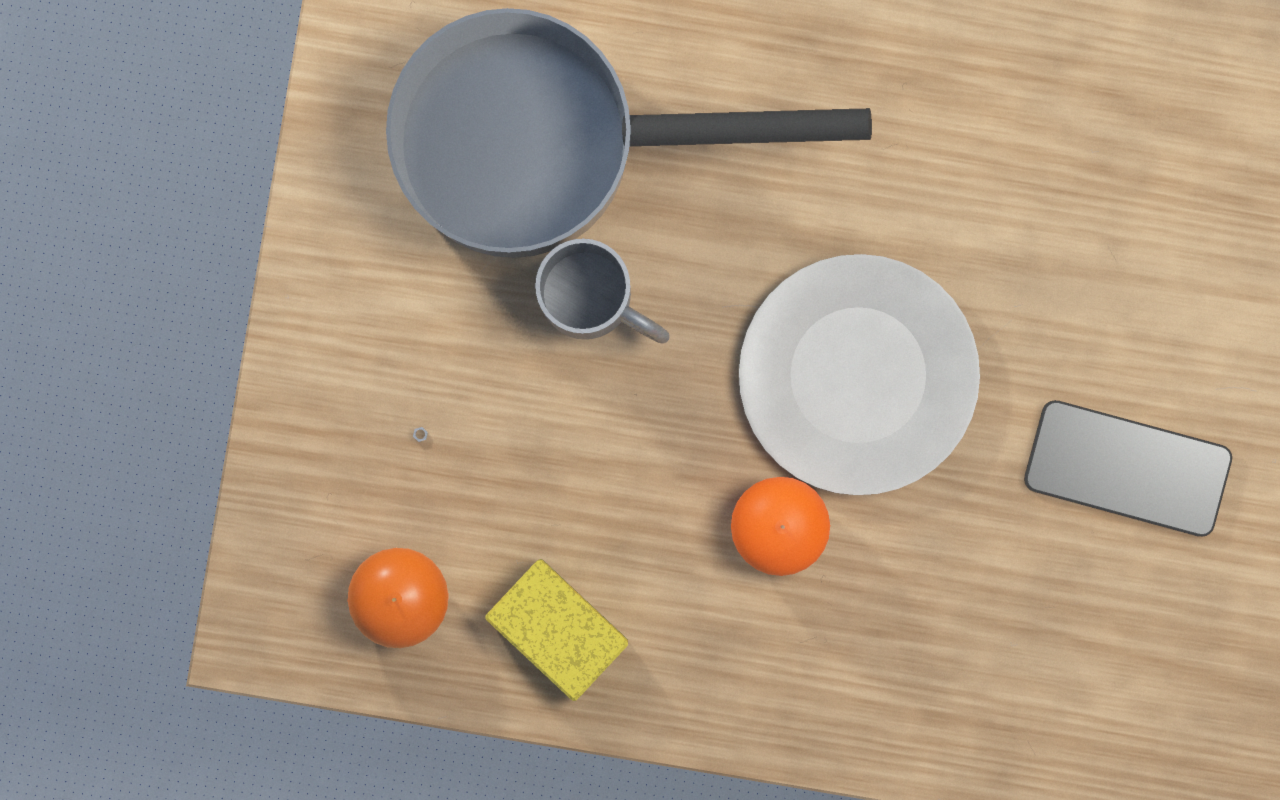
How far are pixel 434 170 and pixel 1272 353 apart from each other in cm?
61.9

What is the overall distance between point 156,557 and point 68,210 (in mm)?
356

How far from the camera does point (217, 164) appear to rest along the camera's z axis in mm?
3373

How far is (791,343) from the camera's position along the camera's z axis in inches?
96.05

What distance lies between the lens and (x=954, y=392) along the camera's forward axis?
2.43 meters

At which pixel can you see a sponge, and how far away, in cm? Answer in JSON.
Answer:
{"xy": [557, 629], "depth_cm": 240.2}

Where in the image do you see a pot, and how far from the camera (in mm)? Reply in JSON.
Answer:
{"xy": [542, 131], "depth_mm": 2446}

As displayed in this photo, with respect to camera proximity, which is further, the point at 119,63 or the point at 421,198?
the point at 119,63

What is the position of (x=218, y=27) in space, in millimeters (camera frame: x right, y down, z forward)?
(-420, -371, 3377)

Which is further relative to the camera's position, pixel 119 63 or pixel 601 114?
pixel 119 63

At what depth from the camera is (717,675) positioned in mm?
2440

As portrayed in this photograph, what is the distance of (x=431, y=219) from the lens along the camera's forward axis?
92.76 inches

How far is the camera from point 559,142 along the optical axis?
8.023 feet

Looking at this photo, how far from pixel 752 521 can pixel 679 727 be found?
0.17 metres

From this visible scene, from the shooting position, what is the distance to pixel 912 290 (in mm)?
2434

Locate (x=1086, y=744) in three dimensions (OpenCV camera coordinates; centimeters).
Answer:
(32.1, 24.8, 243.8)

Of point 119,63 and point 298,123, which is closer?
point 298,123

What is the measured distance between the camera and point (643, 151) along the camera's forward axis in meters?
2.45

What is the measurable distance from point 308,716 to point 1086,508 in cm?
114.8
